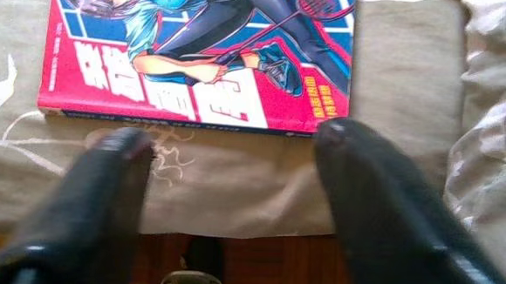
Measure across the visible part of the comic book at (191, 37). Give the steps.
Physical span ≈ 21.0 cm
Opposite edges: (48, 28), (350, 49)
Span in the image = sqrt((350 - 48)^2 + (49 - 28)^2) = 303 px
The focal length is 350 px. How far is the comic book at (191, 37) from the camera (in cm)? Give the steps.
Distance from the camera = focal length * physical span / span in the image = 350 * 21.0 / 303 = 24.3 cm
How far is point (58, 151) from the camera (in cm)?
25.1
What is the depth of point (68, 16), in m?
0.243
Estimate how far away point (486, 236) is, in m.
0.193
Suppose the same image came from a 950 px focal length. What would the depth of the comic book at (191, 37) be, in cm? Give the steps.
Distance from the camera = focal length * physical span / span in the image = 950 * 21.0 / 303 = 65.8 cm
